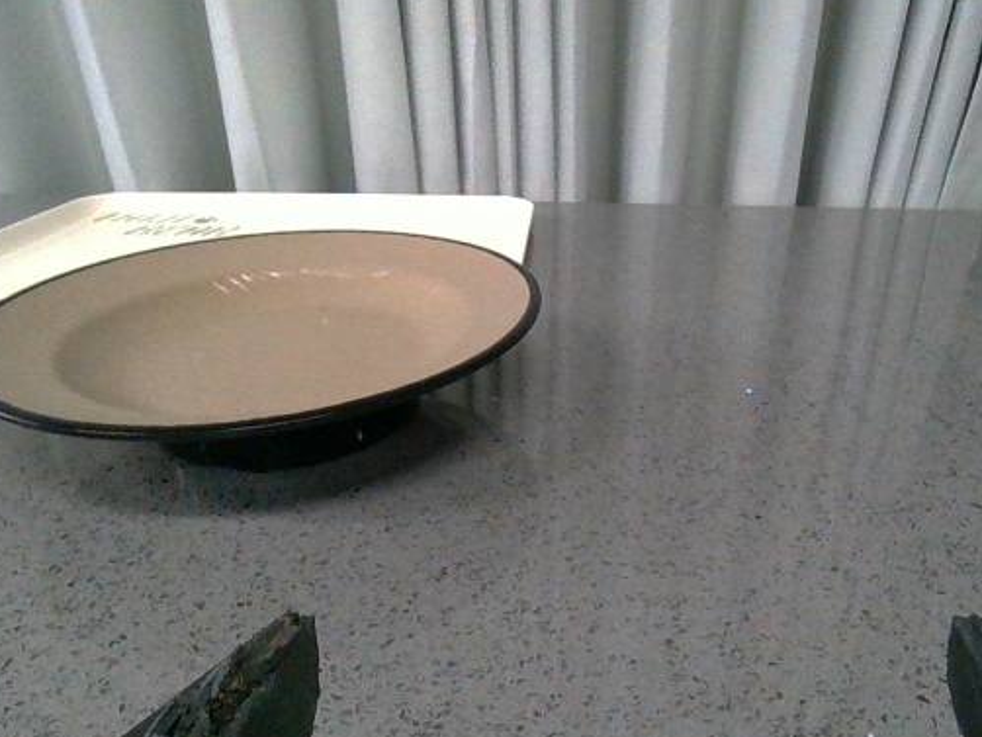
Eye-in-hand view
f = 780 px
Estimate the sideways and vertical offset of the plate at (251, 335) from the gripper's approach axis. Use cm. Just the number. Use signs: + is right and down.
[-15.5, 6.6]
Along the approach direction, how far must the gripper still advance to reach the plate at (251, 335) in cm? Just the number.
28.2
